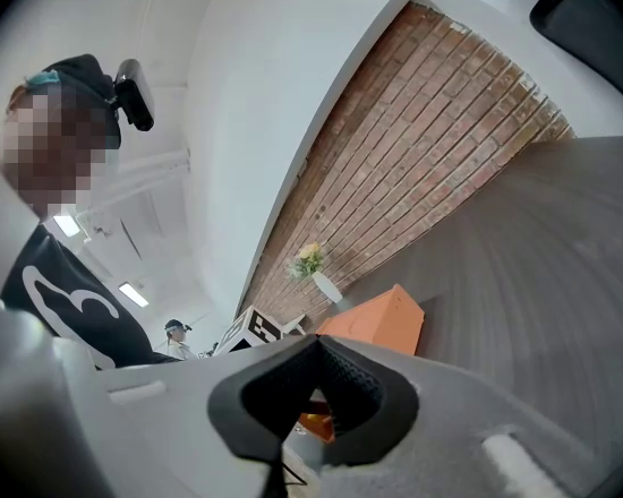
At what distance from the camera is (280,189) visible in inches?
36.30

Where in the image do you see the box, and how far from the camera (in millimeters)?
(382, 319), 213 millimeters

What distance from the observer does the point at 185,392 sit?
39mm

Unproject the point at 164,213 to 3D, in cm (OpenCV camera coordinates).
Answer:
(-226.7, -56.8, 217.4)

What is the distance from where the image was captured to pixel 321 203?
948mm

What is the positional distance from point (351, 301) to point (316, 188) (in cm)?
62.3

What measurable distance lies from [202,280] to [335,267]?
157.10 inches

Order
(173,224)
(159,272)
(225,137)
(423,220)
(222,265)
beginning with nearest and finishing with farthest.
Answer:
1. (423,220)
2. (225,137)
3. (222,265)
4. (173,224)
5. (159,272)

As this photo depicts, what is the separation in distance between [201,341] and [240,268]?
10.869ft

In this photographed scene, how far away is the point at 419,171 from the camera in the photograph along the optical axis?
1.873ft

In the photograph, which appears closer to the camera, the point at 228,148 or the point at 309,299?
the point at 228,148

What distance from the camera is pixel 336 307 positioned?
84.1cm

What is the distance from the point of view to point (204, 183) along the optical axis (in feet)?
5.004

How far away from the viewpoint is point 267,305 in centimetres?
214.3

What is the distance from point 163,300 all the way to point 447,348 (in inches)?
215.22

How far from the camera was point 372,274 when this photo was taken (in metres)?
0.816

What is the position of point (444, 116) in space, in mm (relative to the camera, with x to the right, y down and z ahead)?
(466, -482, 422)

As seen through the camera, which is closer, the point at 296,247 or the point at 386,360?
the point at 386,360
